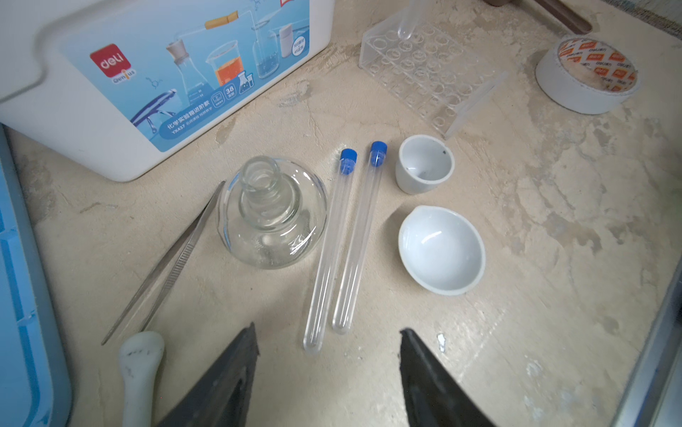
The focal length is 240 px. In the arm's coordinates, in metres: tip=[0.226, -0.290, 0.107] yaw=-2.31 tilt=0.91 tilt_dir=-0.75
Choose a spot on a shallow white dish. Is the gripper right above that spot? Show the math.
Shallow white dish: pixel (440, 247)
Spot straight below the gripper: (324, 337)
Error right in the image ≈ 0.096 m
Error up in the image ≈ 0.061 m
Image right, in the arm's axes = (cos(yaw), sin(yaw)) = (cos(-2.31), sin(-2.31)) = (-0.674, -0.739)
Image up, in the arm's axes = (-sin(yaw), cos(yaw)) = (0.739, -0.674)
Move = error right * image right + error up * image up = 0.096 * (-0.674, -0.739) + 0.061 * (0.739, -0.674) = (-0.020, -0.112) m
Goal = tip + move = (0.226, -0.290) + (-0.020, -0.112) = (0.206, -0.402) m
Distance to move = sqrt((-0.020)^2 + (-0.112)^2) = 0.114 m
Lined up (within 0.02 m)? 0.114 >= 0.02, so no
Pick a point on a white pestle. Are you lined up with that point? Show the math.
White pestle: pixel (139, 365)
Spot straight below the gripper: (324, 337)
Error right in the image ≈ -0.119 m
Error up in the image ≈ -0.014 m
Image right, in the arm's axes = (cos(yaw), sin(yaw)) = (cos(-2.31), sin(-2.31)) = (-0.674, -0.739)
Image up, in the arm's axes = (-sin(yaw), cos(yaw)) = (0.739, -0.674)
Move = error right * image right + error up * image up = -0.119 * (-0.674, -0.739) + (-0.014) * (0.739, -0.674) = (0.070, 0.097) m
Goal = tip + move = (0.226, -0.290) + (0.070, 0.097) = (0.296, -0.193) m
Distance to move = sqrt(0.070^2 + 0.097^2) = 0.120 m
Lined up (within 0.02 m)? 0.120 >= 0.02, so no
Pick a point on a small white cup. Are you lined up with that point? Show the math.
Small white cup: pixel (425, 163)
Spot straight below the gripper: (324, 337)
Error right in the image ≈ 0.093 m
Error up in the image ≈ 0.132 m
Image right, in the arm's axes = (cos(yaw), sin(yaw)) = (cos(-2.31), sin(-2.31)) = (-0.674, -0.739)
Image up, in the arm's axes = (-sin(yaw), cos(yaw)) = (0.739, -0.674)
Move = error right * image right + error up * image up = 0.093 * (-0.674, -0.739) + 0.132 * (0.739, -0.674) = (0.035, -0.158) m
Goal = tip + move = (0.226, -0.290) + (0.035, -0.158) = (0.261, -0.448) m
Distance to move = sqrt(0.035^2 + (-0.158)^2) = 0.162 m
Lined up (within 0.02 m)? 0.162 >= 0.02, so no
